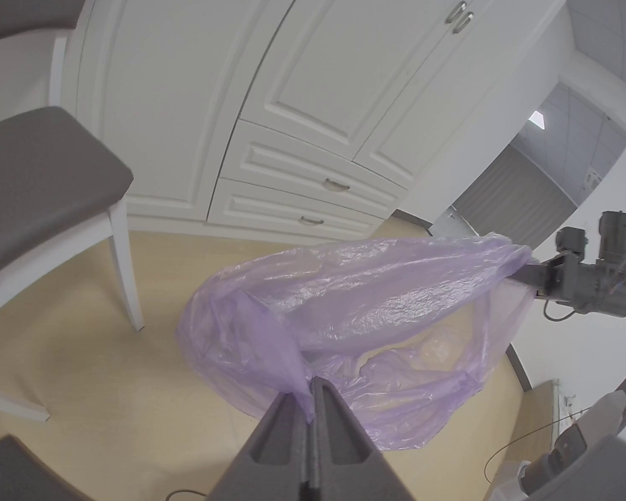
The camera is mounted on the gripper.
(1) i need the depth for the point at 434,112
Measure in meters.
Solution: 0.653
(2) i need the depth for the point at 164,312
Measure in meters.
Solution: 0.509
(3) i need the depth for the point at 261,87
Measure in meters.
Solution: 0.454
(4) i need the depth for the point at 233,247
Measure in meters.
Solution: 0.803
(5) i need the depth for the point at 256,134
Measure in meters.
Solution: 0.546
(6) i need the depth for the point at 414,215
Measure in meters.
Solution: 2.173
